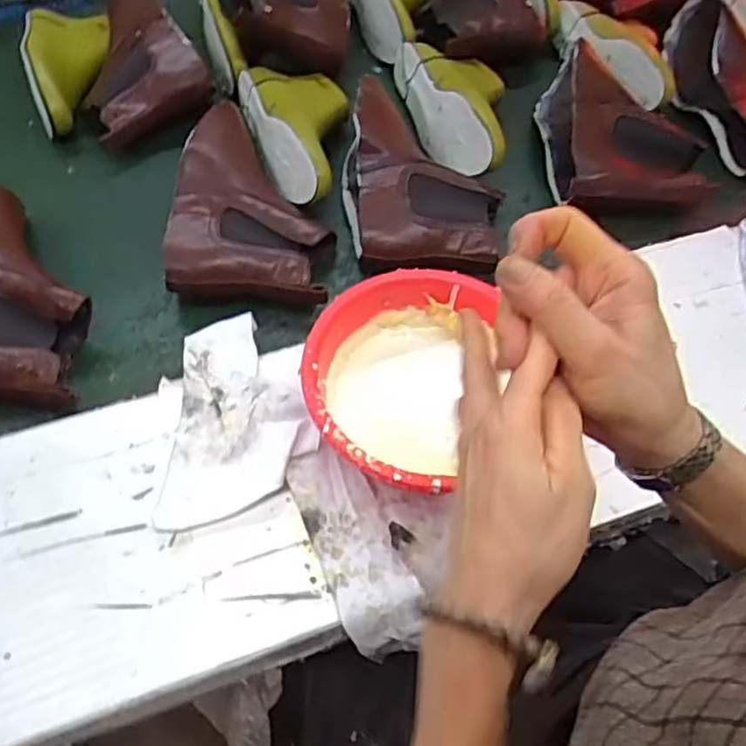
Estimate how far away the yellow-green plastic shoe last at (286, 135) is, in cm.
76.2
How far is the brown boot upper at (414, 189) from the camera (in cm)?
71.9
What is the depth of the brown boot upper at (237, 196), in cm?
70.8
